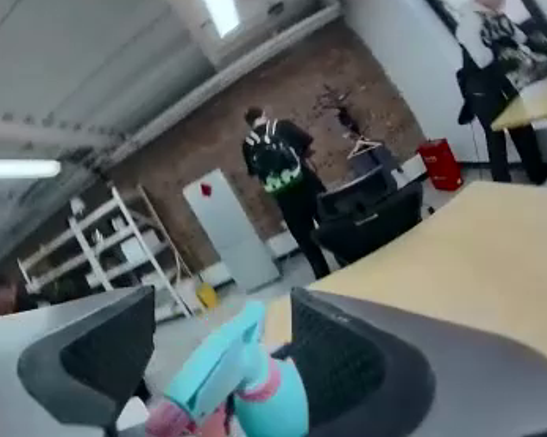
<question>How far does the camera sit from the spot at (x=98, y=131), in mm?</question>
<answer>2478 millimeters</answer>
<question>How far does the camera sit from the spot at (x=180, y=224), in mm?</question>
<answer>3303 millimeters</answer>
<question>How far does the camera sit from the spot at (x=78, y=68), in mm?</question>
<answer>1340 millimeters</answer>
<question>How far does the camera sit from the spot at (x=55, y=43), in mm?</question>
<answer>963 millimeters</answer>
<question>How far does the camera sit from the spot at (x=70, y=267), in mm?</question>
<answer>2826 millimeters</answer>
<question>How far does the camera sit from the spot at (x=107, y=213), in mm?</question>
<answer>2822 millimeters</answer>
